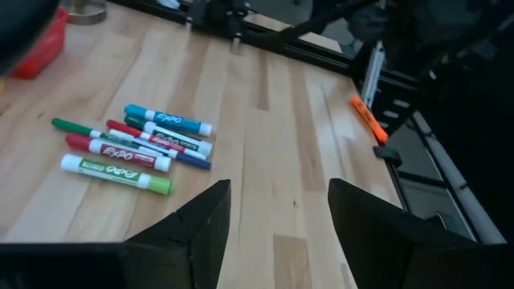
side shift to align with the blue-capped marker at (170, 120):
13.4 centimetres to the left
forward gap from the gripper tips along the tool axis to the blue-capped marker at (170, 120):
25.8 centimetres
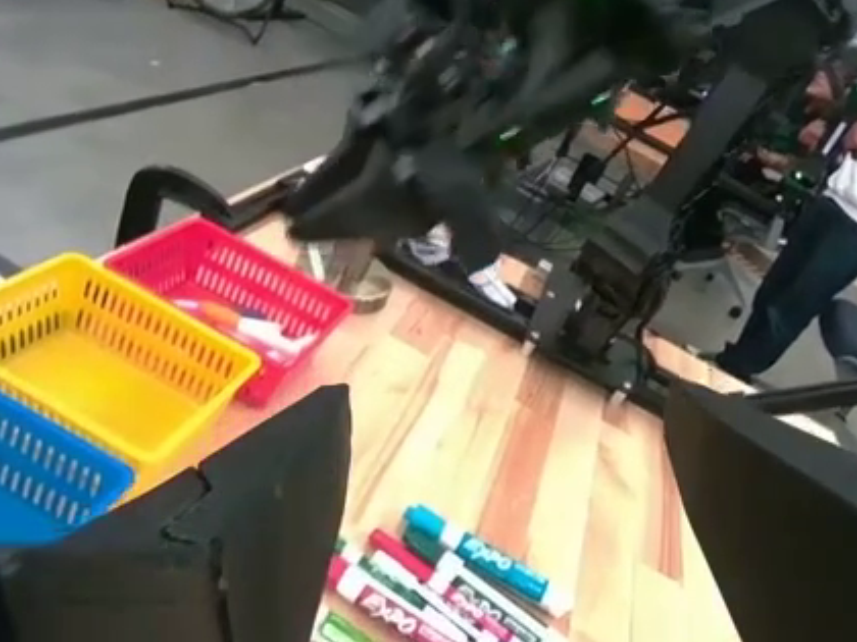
side shift to align with the red marker at (354, 583):
6.9 centimetres to the left
forward gap from the gripper tips along the tool axis to the red marker at (354, 583):
20.4 centimetres
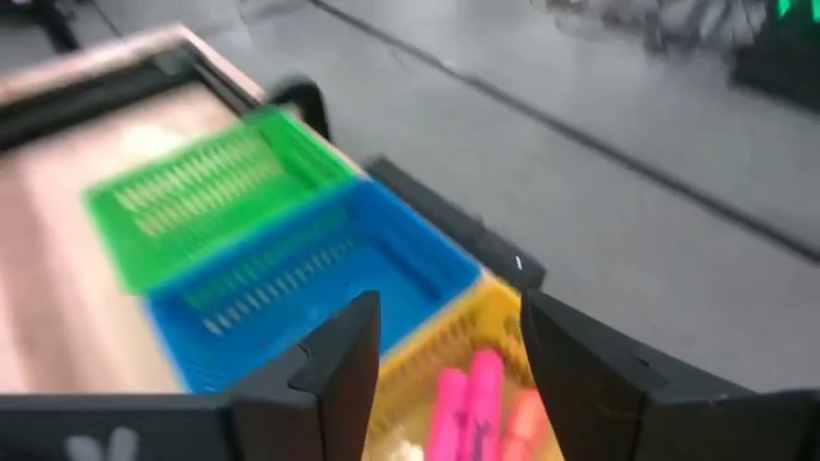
side shift to align with the yellow bin at (477, 324):
2.6 centimetres to the right
forward gap from the gripper tips along the tool axis to the orange highlighter at (528, 421):
7.0 centimetres
